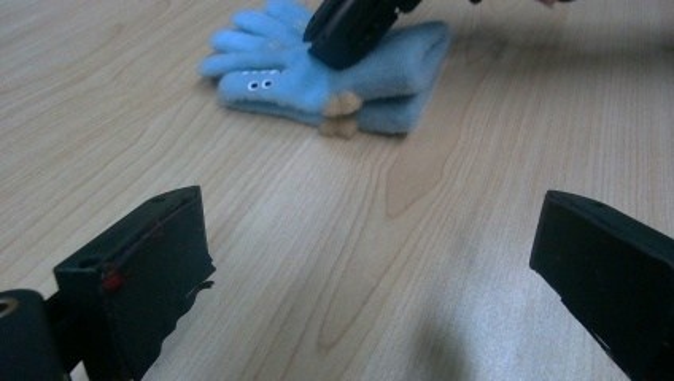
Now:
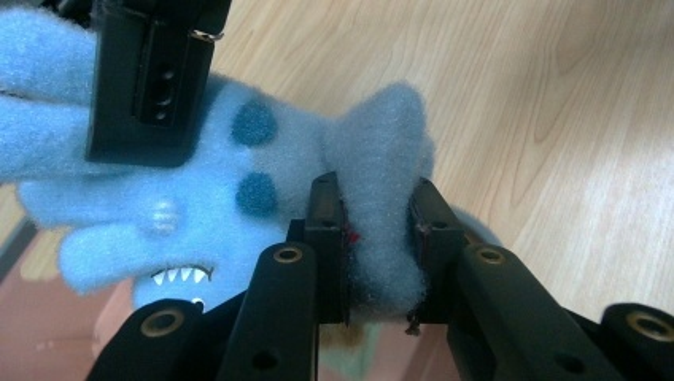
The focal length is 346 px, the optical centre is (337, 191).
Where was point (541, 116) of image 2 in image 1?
[338, 296]
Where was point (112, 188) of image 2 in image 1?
moved
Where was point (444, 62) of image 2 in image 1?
[215, 163]
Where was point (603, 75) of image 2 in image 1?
[447, 236]
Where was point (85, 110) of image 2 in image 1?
moved
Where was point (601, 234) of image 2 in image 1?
out of view
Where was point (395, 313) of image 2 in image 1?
moved
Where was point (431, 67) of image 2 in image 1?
[192, 167]
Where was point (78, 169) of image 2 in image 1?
moved
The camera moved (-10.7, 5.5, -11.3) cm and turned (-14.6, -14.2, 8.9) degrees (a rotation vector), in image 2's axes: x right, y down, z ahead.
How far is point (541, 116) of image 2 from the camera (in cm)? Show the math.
Match in image 1: (338, 296)
Lens distortion: small
With the camera's turn undone = (338, 296) rotated by (14.6, 14.2, -8.9) degrees = (433, 199)
Disparity in x = 433 − 541 = -108 px
Pixels from centre = 433 − 337 = 96 px
Depth = (focal length × move right − pixels from centre × move ahead) / disparity = (346 × (-10.7) − 96 × (-11.3)) / (-108) = (-3702.2 − (-1084.8)) / (-108) = -2617.4 / (-108) = 24.2 cm
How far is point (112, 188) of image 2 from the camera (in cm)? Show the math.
Match in image 1: it moved, so can't triangulate
Estimated depth ≈ 10.5 cm
